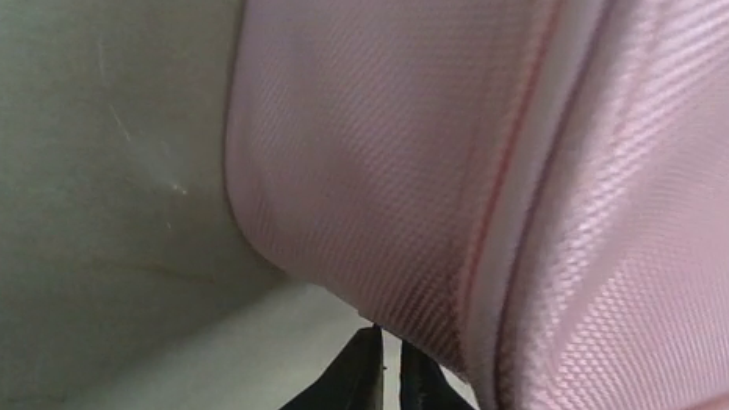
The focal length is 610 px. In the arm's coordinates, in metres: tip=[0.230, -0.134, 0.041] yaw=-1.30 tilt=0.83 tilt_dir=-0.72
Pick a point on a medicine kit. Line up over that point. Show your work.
Medicine kit: pixel (665, 172)
Spot straight below the gripper: (315, 292)
Gap right in the picture ≈ -0.003 m
Gap up in the picture ≈ 0.058 m
Picture right, in the arm's axes = (cos(yaw), sin(yaw)) = (cos(-1.30), sin(-1.30)) = (0.267, -0.964)
Picture up, in the arm's axes = (-sin(yaw), cos(yaw)) = (0.964, 0.267)
Move = gap right * picture right + gap up * picture up = -0.003 * (0.267, -0.964) + 0.058 * (0.964, 0.267) = (0.055, 0.018) m
New position = tip + move = (0.230, -0.134) + (0.055, 0.018) = (0.285, -0.116) m
Distance to move = sqrt(0.055^2 + 0.018^2) = 0.058 m
Already lined up (within 0.02 m)? 0.058 >= 0.02, so no
